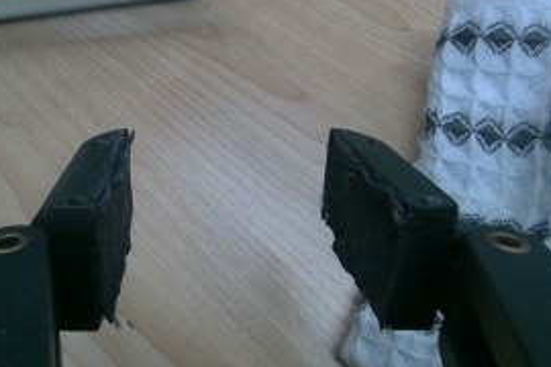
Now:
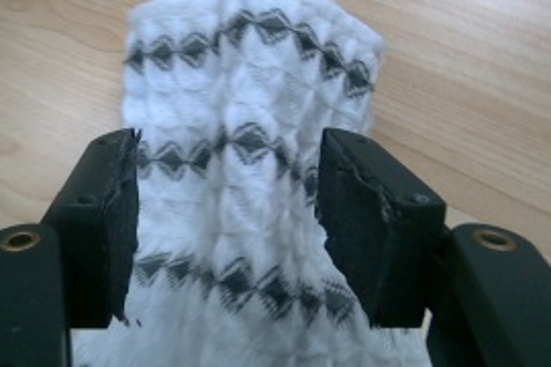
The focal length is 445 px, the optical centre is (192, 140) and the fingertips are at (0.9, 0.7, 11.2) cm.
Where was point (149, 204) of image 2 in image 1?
[463, 169]
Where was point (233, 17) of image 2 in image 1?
out of view
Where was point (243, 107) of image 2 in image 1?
out of view
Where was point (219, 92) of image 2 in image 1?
out of view
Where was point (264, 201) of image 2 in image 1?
out of view
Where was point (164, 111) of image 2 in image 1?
[487, 89]
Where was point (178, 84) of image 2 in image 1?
[511, 68]
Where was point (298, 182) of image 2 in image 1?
out of view
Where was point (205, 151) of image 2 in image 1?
[525, 133]
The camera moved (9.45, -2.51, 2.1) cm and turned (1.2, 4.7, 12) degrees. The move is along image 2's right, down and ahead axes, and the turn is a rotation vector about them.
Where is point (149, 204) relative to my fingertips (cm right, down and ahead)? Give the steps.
In image 1: (463, 169)
Lens distortion: small
With the camera's turn undone = (463, 169) rotated by (-1.2, -4.7, -12) degrees = (417, 126)
Disparity in x = 417 − 149 = 268 px
Pixels from centre = 417 − 192 = 225 px
Depth = (focal length × move right − pixels from centre × move ahead) / disparity = (445 × 9.45 − 225 × 2.1) / 268 = (4205.25 − 472.5) / 268 = 3732.75 / 268 = 13.9 cm
Right of the camera = (x − centre x) × depth / focal length = (149 − 192) × 13.9 / 445 = -1.3 cm
Down from the camera = (y − centre y) × depth / focal length = (204 − 140) × 13.9 / 445 = 2.0 cm
From the fingertips = (right, down, depth) − fingertips = (-1.3, 2.0, 13.9) − (0.9, 0.7, 11.2) = (-2.2, 1.3, 2.7) cm
Between the fingers? no
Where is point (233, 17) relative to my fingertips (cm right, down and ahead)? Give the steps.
In image 1: out of view, so can't triangulate
Depth by eye ≈ 12.9 cm
Right of the camera = (x − centre x) × depth / focal length = (233 − 192) × 12.9 / 445 = 1.2 cm
Down from the camera = (y − centre y) × depth / focal length = (17 − 140) × 12.9 / 445 = -3.6 cm
From the fingertips = (right, down, depth) − fingertips = (1.2, -3.6, 12.9) − (0.9, 0.7, 11.2) = (0.3, -4.3, 1.7) cm
Between the fingers? no
